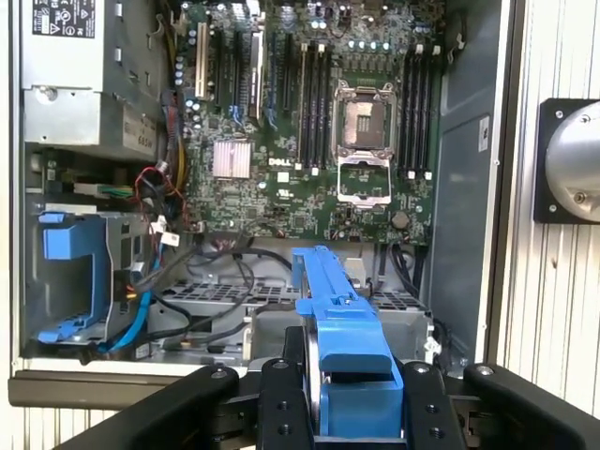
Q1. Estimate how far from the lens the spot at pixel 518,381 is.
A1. ~4.0in

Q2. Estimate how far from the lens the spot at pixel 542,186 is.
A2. ~19.3in

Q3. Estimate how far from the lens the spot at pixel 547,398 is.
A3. ~3.7in

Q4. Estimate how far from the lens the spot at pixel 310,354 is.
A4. ~4.5in

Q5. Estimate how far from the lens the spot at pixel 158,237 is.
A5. ~16.1in

